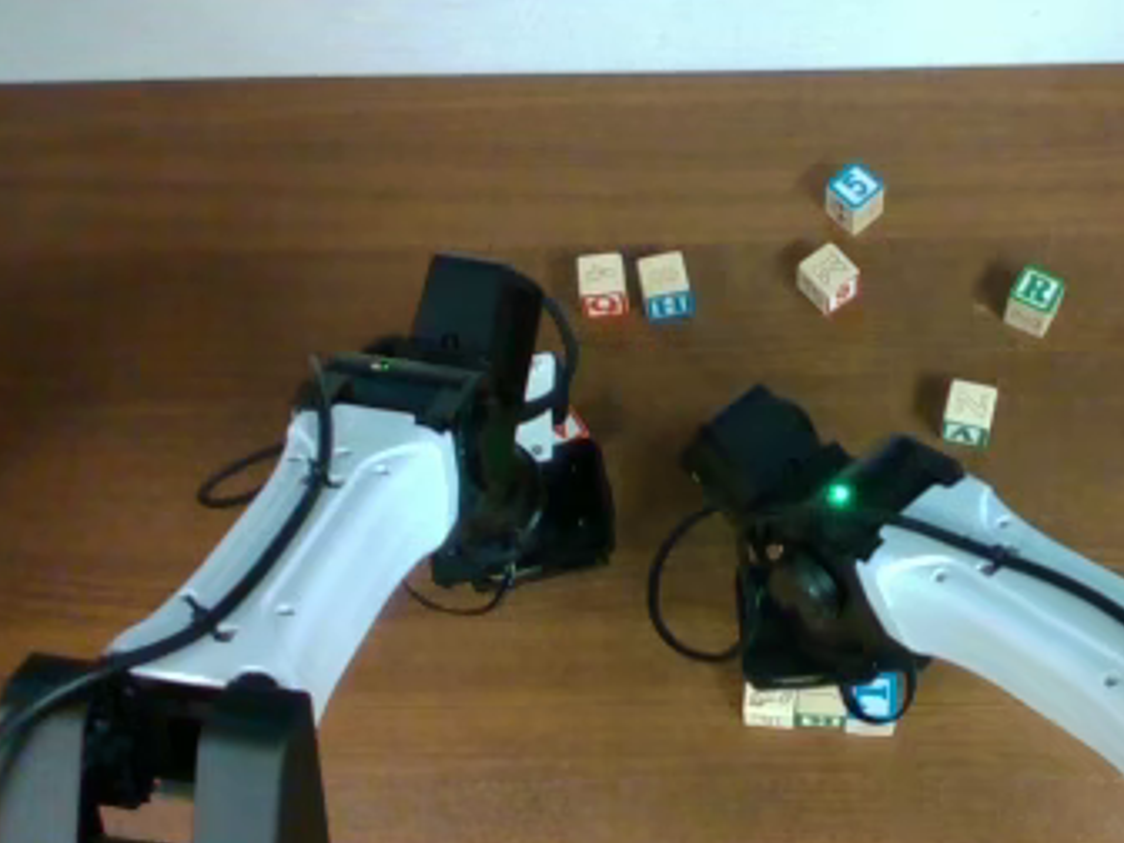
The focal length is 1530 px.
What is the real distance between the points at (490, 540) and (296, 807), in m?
0.307
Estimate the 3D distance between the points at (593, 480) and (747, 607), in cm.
10.6
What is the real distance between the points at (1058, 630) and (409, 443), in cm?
26.3
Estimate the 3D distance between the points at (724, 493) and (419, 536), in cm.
16.8
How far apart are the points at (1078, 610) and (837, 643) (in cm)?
23.2
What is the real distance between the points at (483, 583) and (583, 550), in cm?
6.0
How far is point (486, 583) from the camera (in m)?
0.819
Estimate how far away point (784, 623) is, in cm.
81.0
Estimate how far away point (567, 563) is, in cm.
82.7
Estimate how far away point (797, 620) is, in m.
0.770
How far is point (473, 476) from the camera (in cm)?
66.7
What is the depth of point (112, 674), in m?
0.473
